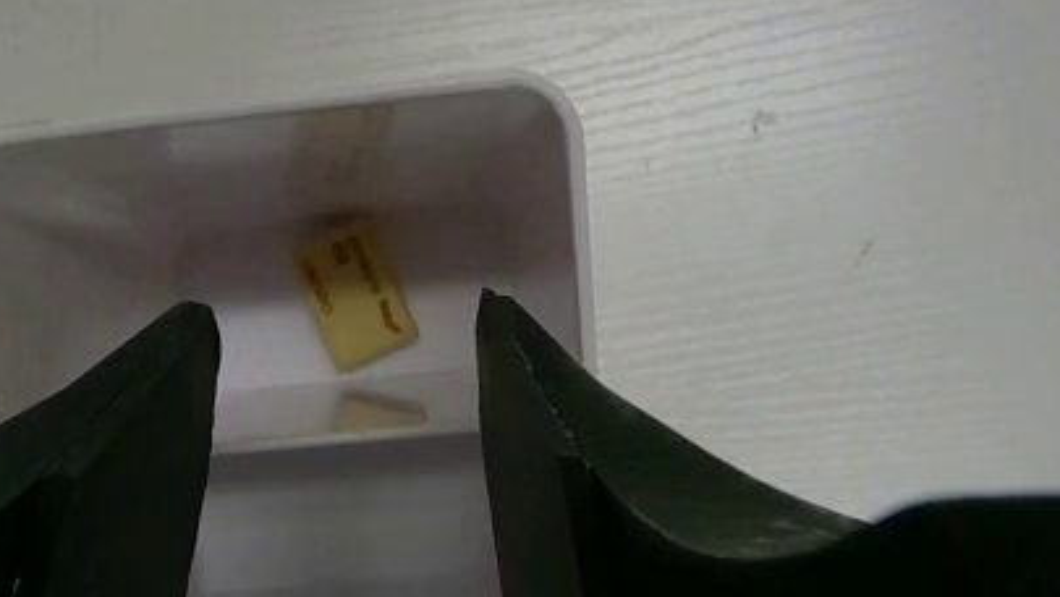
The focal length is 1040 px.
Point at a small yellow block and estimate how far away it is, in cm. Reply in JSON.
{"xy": [357, 299], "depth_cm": 26.9}
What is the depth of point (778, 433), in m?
0.258
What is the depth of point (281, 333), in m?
0.274
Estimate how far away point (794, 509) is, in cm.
7.5
